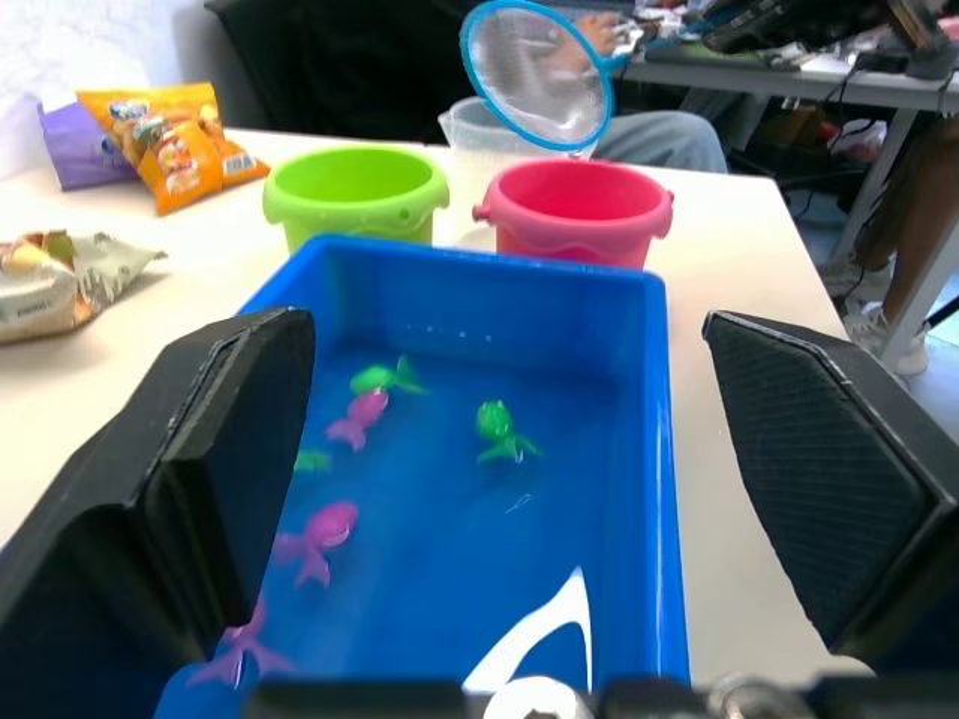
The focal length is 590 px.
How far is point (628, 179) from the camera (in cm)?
39.0
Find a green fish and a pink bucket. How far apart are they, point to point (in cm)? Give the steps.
Green fish: pixel (378, 378), depth ≈ 32.7 cm
Pink bucket: pixel (597, 225), depth ≈ 33.4 cm
Gap across the image ≈ 15.0 cm
Depth gap = 33.4 - 32.7 = 0.7 cm
Distance = sqrt(gap across the image^2 + depth gap^2) = sqrt(15.0^2 + 0.7^2) = 15.0 cm
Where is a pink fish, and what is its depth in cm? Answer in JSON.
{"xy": [364, 411], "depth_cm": 30.6}
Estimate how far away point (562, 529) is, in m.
0.255
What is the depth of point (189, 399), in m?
0.064
